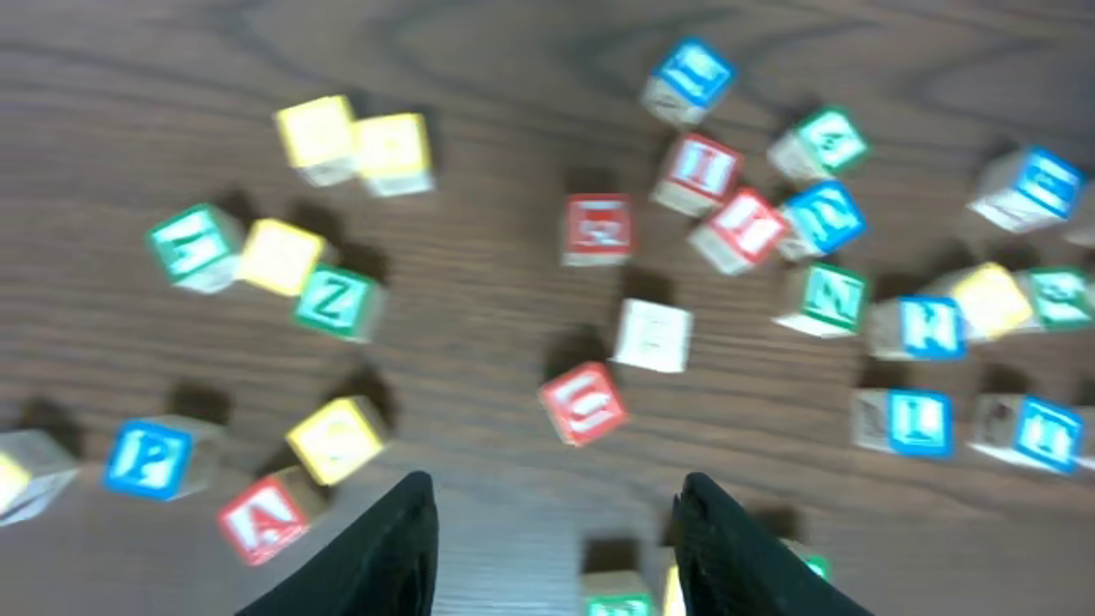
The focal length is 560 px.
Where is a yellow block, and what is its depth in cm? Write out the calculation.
Position in the image: (283, 250)
Edges: (247, 244), (310, 270)
Apparent size = √((310 − 247)² + (270 − 244)²) = 68 px
True size ≈ 3.2 cm
Distance = focal length × true size / apparent size = 560 × 3.2 / 68 = 26.4 cm
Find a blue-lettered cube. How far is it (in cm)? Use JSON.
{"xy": [161, 467], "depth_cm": 24.3}
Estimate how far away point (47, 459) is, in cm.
25.7
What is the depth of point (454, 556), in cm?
27.8
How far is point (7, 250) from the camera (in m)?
0.28
